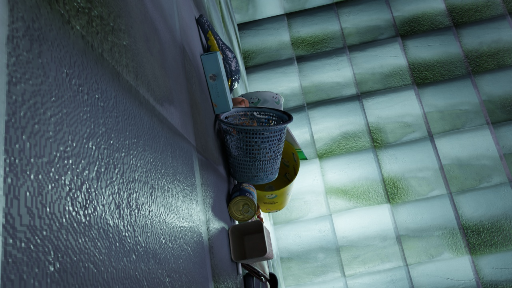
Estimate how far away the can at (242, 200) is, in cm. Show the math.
Edges: (242, 182), (242, 222)
Real span ≈ 11.0 cm
Span in the image = 222 - 182 = 40 px
Focal length ≈ 370 px
Distance from the camera = focal length · real span / span in the image = 370 · 11.0 / 40 = 101.8 cm
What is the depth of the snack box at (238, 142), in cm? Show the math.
Edges: (254, 120), (232, 152)
Real span ≈ 13.2 cm
Span in the image = √((254 - 232)² + (152 - 120)²) = 39 px
Distance from the camera = focal length · real span / span in the image = 370 · 13.2 / 39 = 125.2 cm
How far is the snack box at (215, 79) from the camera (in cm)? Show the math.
Edges: (209, 52), (224, 113)
Real span ≈ 18.2 cm
Span in the image = √((224 - 209)² + (113 - 52)²) = 63 px
Distance from the camera = focal length · real span / span in the image = 370 · 18.2 / 63 = 106.9 cm
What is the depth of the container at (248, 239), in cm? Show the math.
Edges: (230, 246), (270, 239)
Real span ≈ 10.6 cm
Span in the image = √((270 - 230)² + (246 - 239)²) = 41 px
Distance from the camera = focal length · real span / span in the image = 370 · 10.6 / 41 = 95.7 cm
